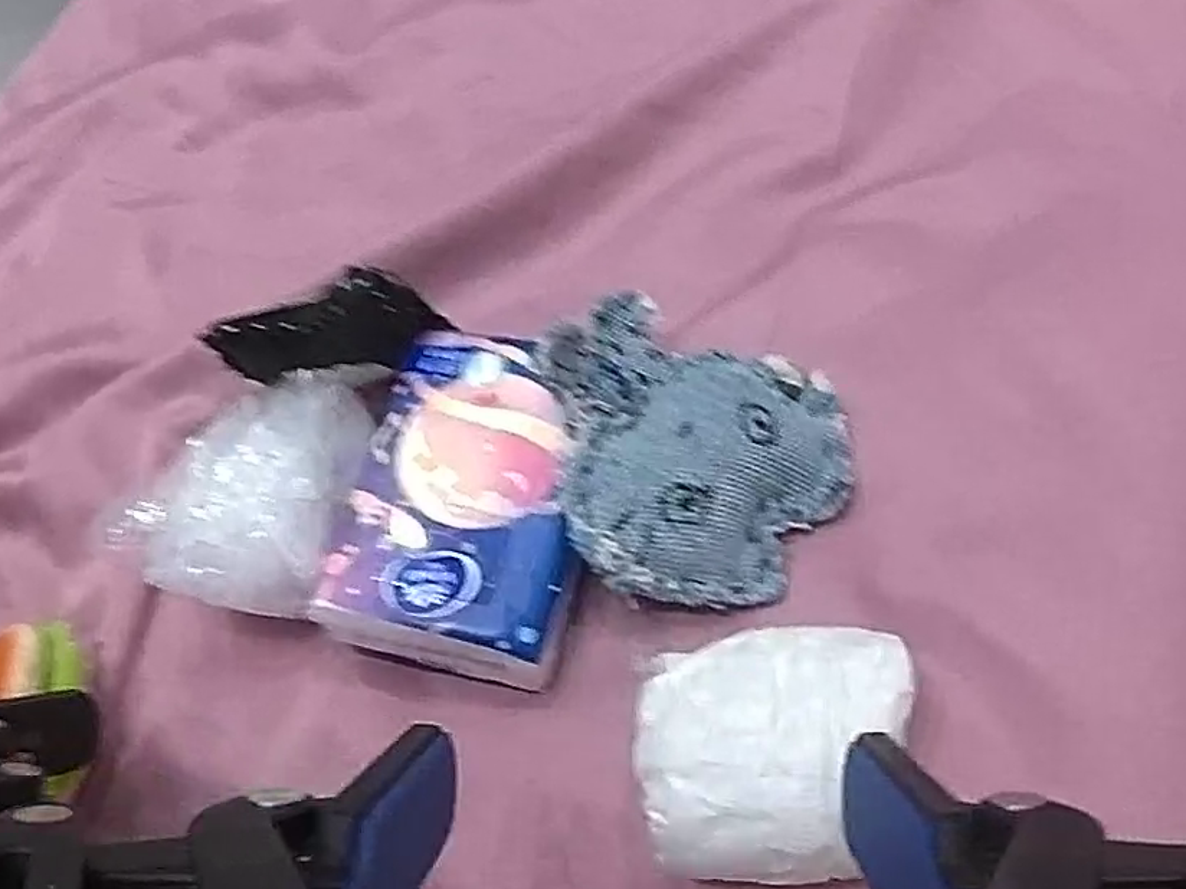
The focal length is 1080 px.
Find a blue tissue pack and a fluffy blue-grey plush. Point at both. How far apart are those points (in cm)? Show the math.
Blue tissue pack: pixel (454, 566), depth ≈ 21.9 cm
Fluffy blue-grey plush: pixel (701, 456), depth ≈ 22.0 cm
Offset across the image ≈ 5.6 cm
Depth offset = 22.0 - 21.9 = 0.1 cm
Straight-line distance = √(offset across the image² + depth offset²) = √(5.6² + 0.1²) = 5.6 cm
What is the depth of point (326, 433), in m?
0.237
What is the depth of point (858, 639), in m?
0.180
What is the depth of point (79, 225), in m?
0.369
